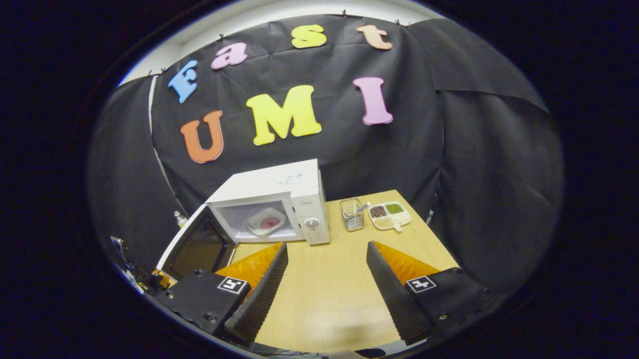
| door (x, y) | (197,244) |
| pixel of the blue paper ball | Not in the image. |
| deeper object, point (448,144) vs point (236,282) | point (448,144) |
| nearest to cam (point (422,166)|point (433,259)) | point (433,259) |
| microwave visible | Yep. |
